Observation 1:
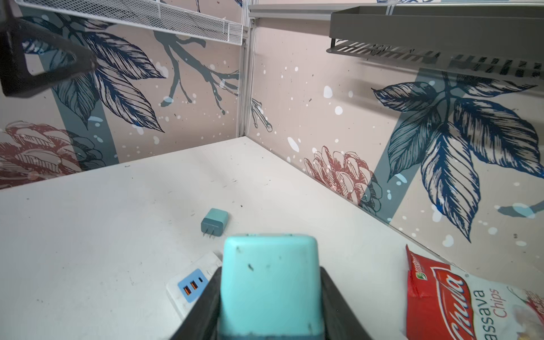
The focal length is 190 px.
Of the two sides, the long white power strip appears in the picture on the left.
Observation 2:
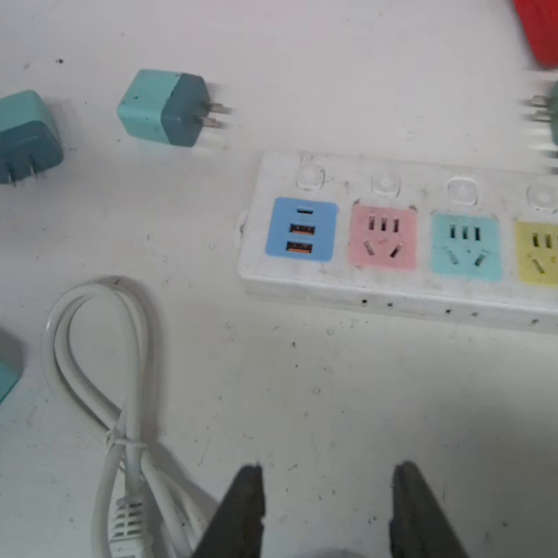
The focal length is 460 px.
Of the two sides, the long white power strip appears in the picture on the right.
